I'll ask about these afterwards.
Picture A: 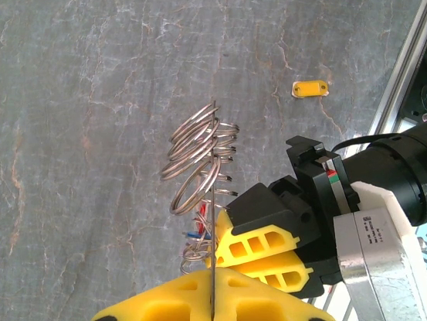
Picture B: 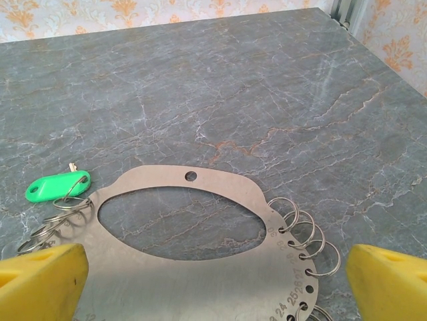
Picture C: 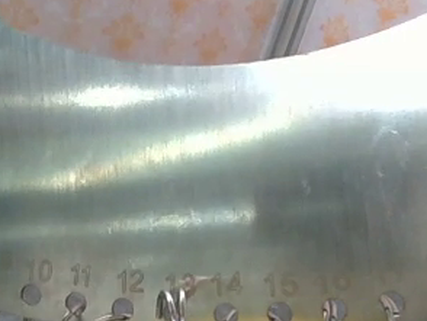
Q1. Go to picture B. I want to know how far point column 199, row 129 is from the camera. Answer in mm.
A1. Roughly 234 mm

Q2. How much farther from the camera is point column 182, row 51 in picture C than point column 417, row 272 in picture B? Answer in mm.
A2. 738 mm

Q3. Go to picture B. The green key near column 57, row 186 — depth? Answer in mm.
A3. Roughly 193 mm

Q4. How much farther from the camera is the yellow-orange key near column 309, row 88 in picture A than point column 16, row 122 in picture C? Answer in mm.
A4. 312 mm

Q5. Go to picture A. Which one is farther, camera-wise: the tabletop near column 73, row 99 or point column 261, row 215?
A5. The tabletop near column 73, row 99

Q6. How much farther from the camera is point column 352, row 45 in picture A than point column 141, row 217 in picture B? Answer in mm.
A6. 272 mm

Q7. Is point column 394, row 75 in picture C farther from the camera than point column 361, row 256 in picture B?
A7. Yep

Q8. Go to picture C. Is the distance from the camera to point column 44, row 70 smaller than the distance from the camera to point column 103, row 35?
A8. Yep

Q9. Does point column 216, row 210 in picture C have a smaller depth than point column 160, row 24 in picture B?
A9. Yep

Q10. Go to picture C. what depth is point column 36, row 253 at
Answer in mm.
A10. Roughly 123 mm

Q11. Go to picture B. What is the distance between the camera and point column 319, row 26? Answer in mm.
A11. Roughly 364 mm

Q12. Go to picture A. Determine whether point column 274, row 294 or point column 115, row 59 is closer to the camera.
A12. Point column 274, row 294

